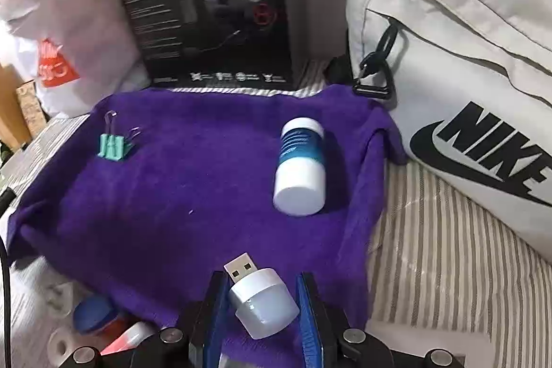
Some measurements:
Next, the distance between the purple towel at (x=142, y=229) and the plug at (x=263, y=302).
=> They're about 16.5cm apart.
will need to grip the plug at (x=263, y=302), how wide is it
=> Roughly 2.1cm.
